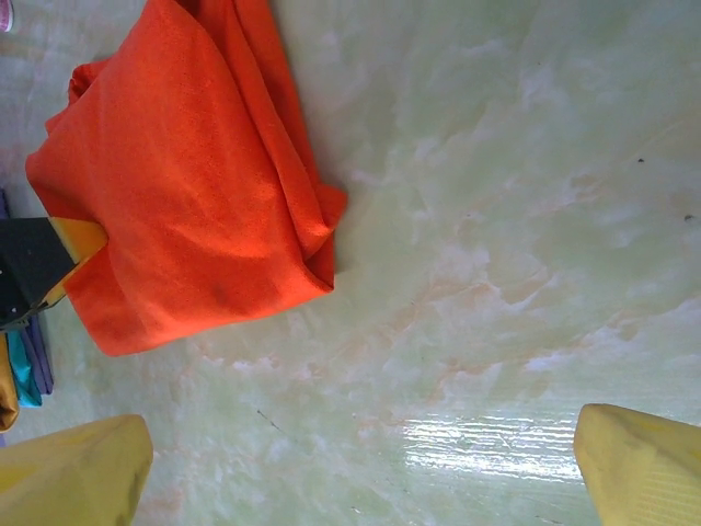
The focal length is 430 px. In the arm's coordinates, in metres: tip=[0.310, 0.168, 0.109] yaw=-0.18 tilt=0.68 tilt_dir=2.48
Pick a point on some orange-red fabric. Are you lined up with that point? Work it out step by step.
Orange-red fabric: at (179, 148)
Going straight down, the gripper lands at: (499, 325)
Gap right in the image ≈ -0.151 m
Gap up in the image ≈ 0.080 m
Image right, in the arm's axes = (cos(yaw), sin(yaw)) = (cos(-0.18), sin(-0.18)) = (0.984, -0.179)
Image up, in the arm's axes = (-sin(yaw), cos(yaw)) = (0.179, 0.984)
Move = gap right × image right + gap up × image up = -0.151 × (0.984, -0.179) + 0.080 × (0.179, 0.984) = (-0.134, 0.106) m
Goal = tip + move = (0.310, 0.168) + (-0.134, 0.106) = (0.176, 0.274) m
Distance to move = √((-0.134)² + 0.106²) = 0.171 m
Lined up (within 0.02 m)? 0.171 ≥ 0.02, so no
